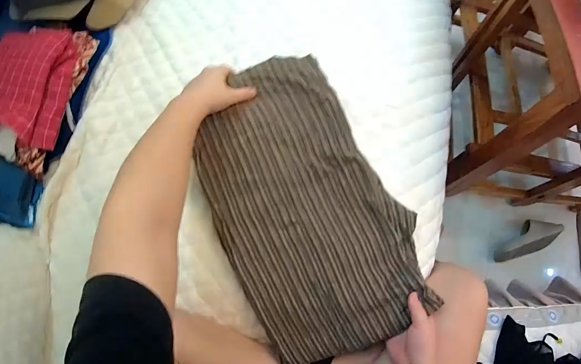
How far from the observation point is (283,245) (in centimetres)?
49.2

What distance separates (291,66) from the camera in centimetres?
53.3

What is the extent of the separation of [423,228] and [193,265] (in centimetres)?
37.2

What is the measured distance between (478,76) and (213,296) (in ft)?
2.64

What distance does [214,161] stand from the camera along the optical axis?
0.50 meters

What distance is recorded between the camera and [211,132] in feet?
1.63

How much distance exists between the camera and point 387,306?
1.470 ft

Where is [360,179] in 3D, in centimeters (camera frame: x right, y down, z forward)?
(10.3, -0.4, 49.7)

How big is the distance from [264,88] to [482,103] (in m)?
0.57

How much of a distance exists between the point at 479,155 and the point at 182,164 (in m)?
0.63

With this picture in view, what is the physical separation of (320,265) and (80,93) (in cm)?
52.6

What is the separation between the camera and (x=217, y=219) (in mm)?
489

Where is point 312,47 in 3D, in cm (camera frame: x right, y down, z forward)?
(3.6, -23.9, 57.1)

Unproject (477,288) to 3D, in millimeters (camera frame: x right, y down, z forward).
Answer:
(294, 176, 464)

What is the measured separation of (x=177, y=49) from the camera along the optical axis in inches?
22.50

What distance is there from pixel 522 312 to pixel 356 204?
410 mm

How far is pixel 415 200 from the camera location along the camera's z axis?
1.725 feet

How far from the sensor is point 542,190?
33.89 inches
